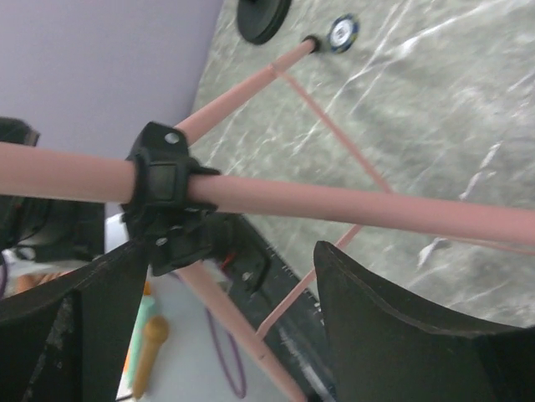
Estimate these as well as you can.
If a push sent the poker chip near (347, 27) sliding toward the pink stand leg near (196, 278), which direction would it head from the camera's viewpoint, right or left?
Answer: Left.
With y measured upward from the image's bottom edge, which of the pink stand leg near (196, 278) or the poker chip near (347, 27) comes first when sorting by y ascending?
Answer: The pink stand leg.
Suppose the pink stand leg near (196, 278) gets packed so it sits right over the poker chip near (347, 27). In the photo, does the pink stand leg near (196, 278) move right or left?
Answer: Right.
